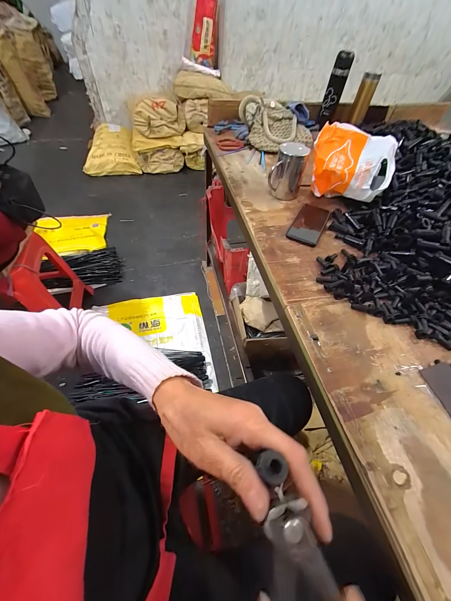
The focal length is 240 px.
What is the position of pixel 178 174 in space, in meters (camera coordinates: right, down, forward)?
(-0.404, -1.072, 2.053)

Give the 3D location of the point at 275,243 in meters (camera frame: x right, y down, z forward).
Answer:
(0.115, -0.130, 0.554)

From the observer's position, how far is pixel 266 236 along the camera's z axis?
1.880 ft

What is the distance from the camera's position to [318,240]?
1.859 ft

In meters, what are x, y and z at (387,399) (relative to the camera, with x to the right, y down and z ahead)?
(0.241, 0.147, 0.356)

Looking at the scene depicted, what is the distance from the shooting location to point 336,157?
22.95 inches

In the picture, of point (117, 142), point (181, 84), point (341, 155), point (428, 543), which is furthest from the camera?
point (117, 142)

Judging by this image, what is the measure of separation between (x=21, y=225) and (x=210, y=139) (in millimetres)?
721

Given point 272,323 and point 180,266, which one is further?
point 180,266

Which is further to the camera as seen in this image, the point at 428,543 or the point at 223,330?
the point at 223,330

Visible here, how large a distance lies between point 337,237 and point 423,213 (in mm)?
195

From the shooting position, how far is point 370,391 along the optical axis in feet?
1.190

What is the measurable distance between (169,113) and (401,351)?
2.127 meters

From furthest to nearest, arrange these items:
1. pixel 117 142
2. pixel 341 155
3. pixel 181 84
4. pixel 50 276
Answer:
pixel 117 142
pixel 181 84
pixel 50 276
pixel 341 155

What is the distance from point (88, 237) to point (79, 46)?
57.73 inches

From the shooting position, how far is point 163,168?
2.042m

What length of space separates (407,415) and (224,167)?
765 mm

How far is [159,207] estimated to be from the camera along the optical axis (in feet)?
5.743

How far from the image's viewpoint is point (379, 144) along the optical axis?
1.917 feet

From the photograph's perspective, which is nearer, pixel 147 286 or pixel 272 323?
pixel 272 323

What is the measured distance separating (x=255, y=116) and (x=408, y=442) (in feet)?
3.232

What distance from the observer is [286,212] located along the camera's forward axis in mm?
633

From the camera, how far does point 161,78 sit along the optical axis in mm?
1909
